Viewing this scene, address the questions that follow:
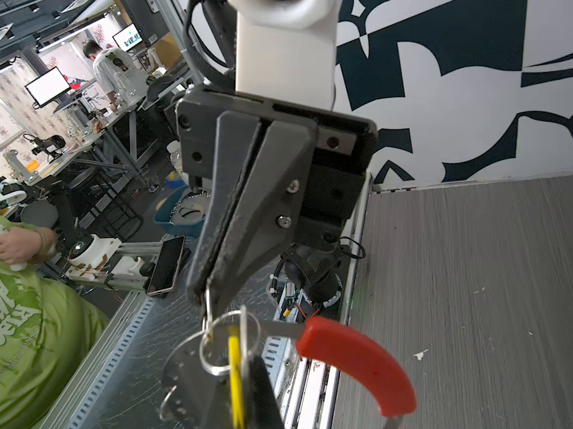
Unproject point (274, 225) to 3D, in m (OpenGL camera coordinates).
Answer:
(-0.008, -0.005, -0.146)

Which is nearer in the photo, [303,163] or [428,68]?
[303,163]

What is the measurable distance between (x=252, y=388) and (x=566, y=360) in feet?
1.51

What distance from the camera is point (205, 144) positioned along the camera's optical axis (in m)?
0.15

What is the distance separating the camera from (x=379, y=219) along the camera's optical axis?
625 mm

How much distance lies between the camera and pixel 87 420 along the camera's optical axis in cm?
52.2

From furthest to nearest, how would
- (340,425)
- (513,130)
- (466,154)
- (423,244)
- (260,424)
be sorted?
(466,154) → (513,130) → (423,244) → (340,425) → (260,424)

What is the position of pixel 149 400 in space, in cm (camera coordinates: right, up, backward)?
(-25.3, -32.0, -51.0)

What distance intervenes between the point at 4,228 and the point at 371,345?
98.6 cm

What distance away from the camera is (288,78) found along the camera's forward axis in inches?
5.28

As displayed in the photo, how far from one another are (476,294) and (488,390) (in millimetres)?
120

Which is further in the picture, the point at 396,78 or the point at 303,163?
the point at 396,78

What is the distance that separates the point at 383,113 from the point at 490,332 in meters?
0.40

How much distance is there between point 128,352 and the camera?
0.60 metres

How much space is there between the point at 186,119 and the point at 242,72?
0.04 m

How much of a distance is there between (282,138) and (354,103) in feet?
1.82

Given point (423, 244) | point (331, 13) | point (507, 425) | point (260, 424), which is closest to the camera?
point (260, 424)

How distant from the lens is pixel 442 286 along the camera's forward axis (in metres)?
0.49

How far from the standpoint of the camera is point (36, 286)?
72.7 cm

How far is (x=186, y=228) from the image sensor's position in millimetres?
780

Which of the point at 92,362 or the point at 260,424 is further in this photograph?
the point at 92,362

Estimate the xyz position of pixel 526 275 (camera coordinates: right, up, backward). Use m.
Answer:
(0.324, -0.077, -0.466)

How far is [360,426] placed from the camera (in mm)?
400
